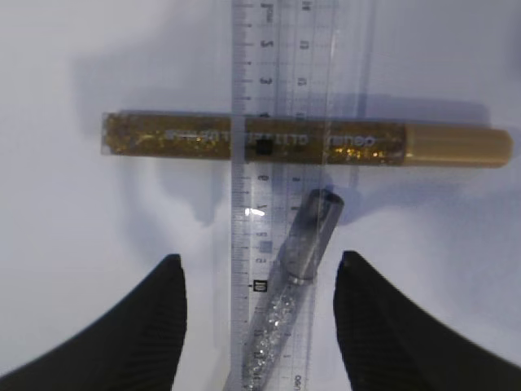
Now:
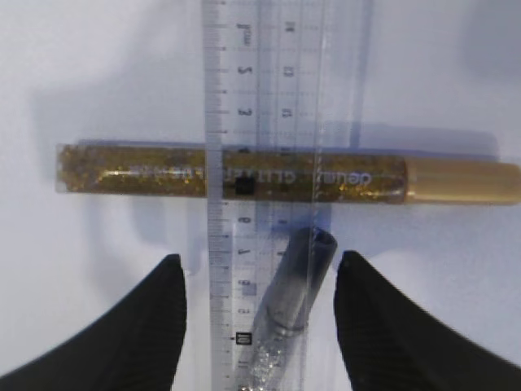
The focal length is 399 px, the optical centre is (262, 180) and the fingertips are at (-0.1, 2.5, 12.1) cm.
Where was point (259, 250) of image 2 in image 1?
[275, 205]
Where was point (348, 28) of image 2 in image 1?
[356, 7]
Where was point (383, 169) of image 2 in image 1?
[386, 132]
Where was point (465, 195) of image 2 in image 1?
[458, 156]
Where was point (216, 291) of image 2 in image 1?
[237, 242]
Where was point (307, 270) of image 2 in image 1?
[316, 228]
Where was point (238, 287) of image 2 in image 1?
[256, 239]
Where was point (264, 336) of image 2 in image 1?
[278, 285]
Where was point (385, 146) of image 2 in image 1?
[389, 114]
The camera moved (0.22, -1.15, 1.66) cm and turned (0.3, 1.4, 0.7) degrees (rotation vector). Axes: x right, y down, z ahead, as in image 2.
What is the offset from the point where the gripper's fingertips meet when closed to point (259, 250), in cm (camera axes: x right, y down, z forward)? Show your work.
In image 1: (275, 205)
Lens distortion: small
With the camera's turn undone = (275, 205) rotated by (-0.3, -1.4, -0.7) degrees = (266, 207)
Parallax in y = 207 − 250 = -43 px
Pixels from centre = 207 − 180 = 27 px
Depth = (focal length × move down − pixels from centre × move ahead) ÷ parallax = (399 × (-1.15) − 27 × 1.66) ÷ (-43) = (-458.85 − 44.82) ÷ (-43) = -503.67 ÷ (-43) = 11.7 cm
Right of the camera = (x − centre x) × depth ÷ focal length = (259 − 262) × 11.7 ÷ 399 = -0.1 cm
Down from the camera = (y − centre y) × depth ÷ focal length = (250 − 180) × 11.7 ÷ 399 = 2.1 cm
From the fingertips = (right, down, depth) − fingertips = (-0.1, 2.1, 11.7) − (-0.1, 2.5, 12.1) = (0.0, -0.4, -0.4) cm
Between the fingers? yes
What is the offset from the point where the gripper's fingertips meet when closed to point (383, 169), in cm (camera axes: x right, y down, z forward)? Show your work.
In image 1: (386, 132)
Lens distortion: small
With the camera's turn undone = (386, 132) rotated by (-0.3, -1.4, -0.7) degrees = (375, 133)
Parallax in y = 133 − 169 = -36 px
Pixels from centre = 133 − 180 = -47 px
Depth = (focal length × move down − pixels from centre × move ahead) ÷ parallax = (399 × (-1.15) − (-47) × 1.66) ÷ (-36) = (-458.85 − (-78.02)) ÷ (-36) = -380.83 ÷ (-36) = 10.6 cm
Right of the camera = (x − centre x) × depth ÷ focal length = (383 − 262) × 10.6 ÷ 399 = 3.2 cm
Down from the camera = (y − centre y) × depth ÷ focal length = (169 − 180) × 10.6 ÷ 399 = -0.3 cm
From the fingertips = (right, down, depth) − fingertips = (3.2, -0.3, 10.6) − (-0.1, 2.5, 12.1) = (3.3, -2.8, -1.5) cm
Between the fingers? no
